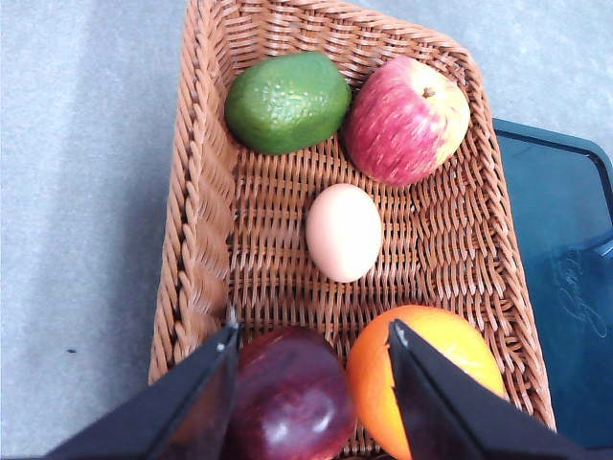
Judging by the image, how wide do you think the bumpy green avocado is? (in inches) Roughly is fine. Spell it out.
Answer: two inches
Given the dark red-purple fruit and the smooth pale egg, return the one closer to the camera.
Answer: the dark red-purple fruit
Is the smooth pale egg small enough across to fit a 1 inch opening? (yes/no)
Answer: no
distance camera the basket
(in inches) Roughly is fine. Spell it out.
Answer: eight inches
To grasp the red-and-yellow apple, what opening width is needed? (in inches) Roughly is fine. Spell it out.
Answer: three inches
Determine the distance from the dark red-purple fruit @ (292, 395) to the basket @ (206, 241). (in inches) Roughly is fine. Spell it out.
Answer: three inches
